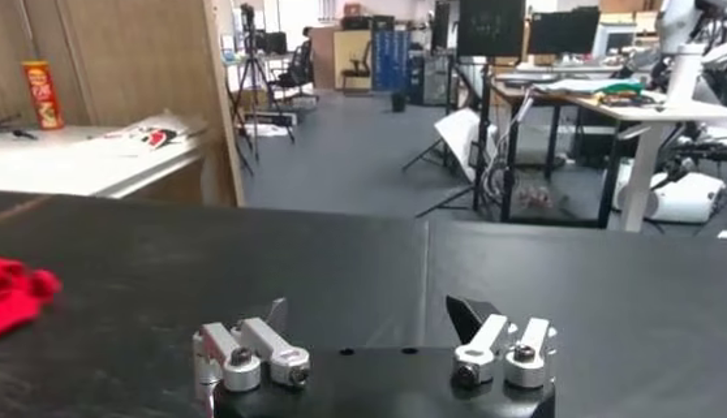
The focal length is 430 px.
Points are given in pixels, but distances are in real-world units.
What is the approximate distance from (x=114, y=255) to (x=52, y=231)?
5.92 inches

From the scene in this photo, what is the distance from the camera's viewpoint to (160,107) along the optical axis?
145.6cm

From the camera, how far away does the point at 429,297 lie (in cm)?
44.8

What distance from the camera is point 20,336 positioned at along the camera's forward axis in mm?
390

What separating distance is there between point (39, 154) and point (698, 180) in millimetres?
3018

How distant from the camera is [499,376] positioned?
6.08 inches

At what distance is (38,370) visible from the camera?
0.350 meters

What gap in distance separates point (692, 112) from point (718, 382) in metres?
1.264

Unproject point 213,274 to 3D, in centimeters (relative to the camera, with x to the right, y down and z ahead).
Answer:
(-17.6, 7.6, 49.4)

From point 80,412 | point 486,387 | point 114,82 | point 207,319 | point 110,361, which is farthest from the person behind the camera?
point 114,82

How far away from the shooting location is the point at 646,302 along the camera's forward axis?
1.420ft

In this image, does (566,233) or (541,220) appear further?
(541,220)

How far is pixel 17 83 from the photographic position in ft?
5.474

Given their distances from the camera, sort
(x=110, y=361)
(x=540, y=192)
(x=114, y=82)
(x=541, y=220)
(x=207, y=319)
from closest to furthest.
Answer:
(x=110, y=361)
(x=207, y=319)
(x=114, y=82)
(x=541, y=220)
(x=540, y=192)

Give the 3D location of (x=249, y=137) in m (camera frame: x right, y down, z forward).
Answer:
(-1.150, -0.721, 4.274)

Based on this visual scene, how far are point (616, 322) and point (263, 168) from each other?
3364 mm

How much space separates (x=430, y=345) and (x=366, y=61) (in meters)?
6.947

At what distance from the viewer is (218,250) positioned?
54.7cm

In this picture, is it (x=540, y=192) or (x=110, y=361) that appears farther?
(x=540, y=192)

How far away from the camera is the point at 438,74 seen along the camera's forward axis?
6117 mm

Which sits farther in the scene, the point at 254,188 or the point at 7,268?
the point at 254,188

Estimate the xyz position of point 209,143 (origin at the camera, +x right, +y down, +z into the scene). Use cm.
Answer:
(-44.9, -18.9, 122.8)

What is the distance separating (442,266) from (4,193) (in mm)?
802
